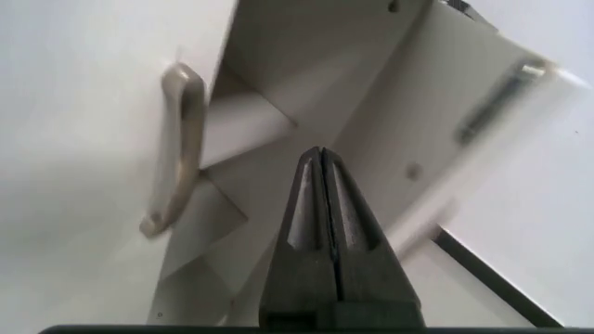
> Estimate depth: the point at (254, 74). Use inches.
15.3 inches
> For this image, determine the depth of the point at (276, 110). Use inches.
15.3 inches
> Distance between the point at (276, 110) and the point at (254, 74) please
Use inches.
2.2 inches
